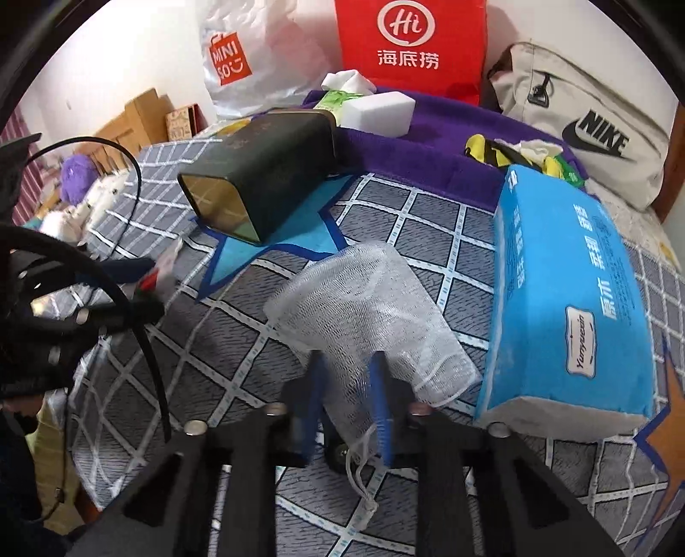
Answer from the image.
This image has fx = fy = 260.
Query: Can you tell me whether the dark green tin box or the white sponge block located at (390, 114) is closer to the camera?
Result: dark green tin box
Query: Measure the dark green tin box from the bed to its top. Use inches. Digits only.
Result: 2.4
